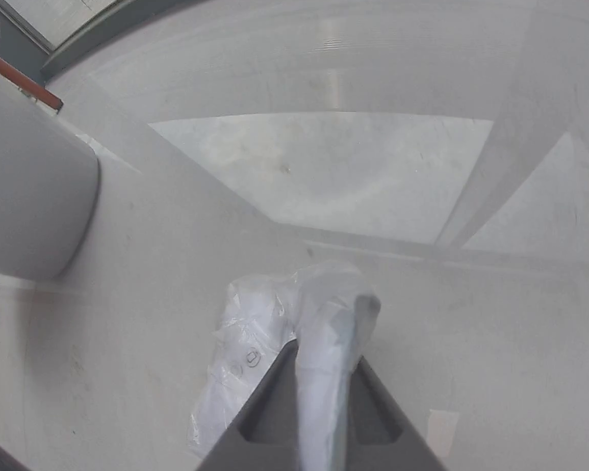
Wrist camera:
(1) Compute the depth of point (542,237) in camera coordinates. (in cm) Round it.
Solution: 10 cm.
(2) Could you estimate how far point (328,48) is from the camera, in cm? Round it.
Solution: 19 cm.
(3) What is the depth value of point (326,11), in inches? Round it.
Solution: 8 in.
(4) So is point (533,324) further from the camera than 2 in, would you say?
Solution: Yes.
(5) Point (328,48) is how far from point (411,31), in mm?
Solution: 72 mm.
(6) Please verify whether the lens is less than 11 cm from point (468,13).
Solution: No.
